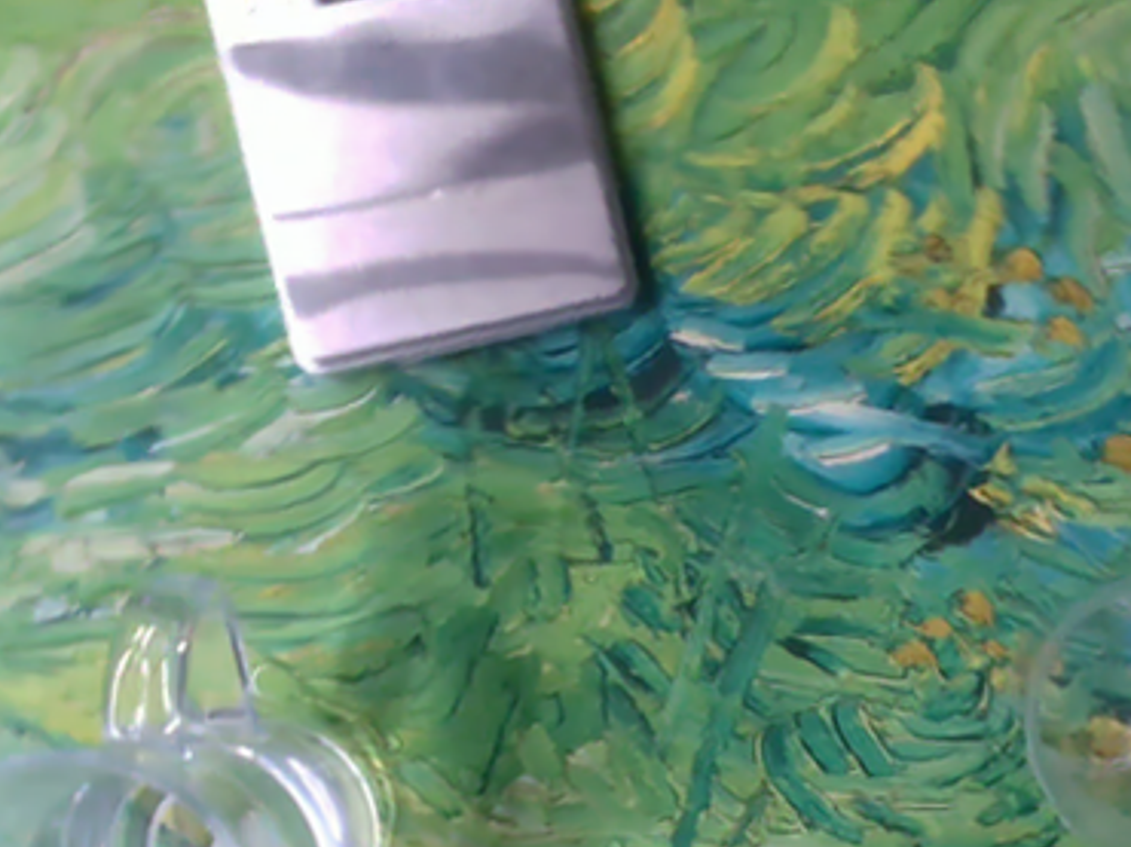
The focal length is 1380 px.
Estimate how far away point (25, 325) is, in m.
0.425
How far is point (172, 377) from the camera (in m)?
0.427
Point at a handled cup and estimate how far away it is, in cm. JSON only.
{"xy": [331, 827], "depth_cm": 41.1}
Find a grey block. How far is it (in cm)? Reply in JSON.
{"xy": [423, 163], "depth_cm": 41.4}
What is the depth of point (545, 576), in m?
0.426
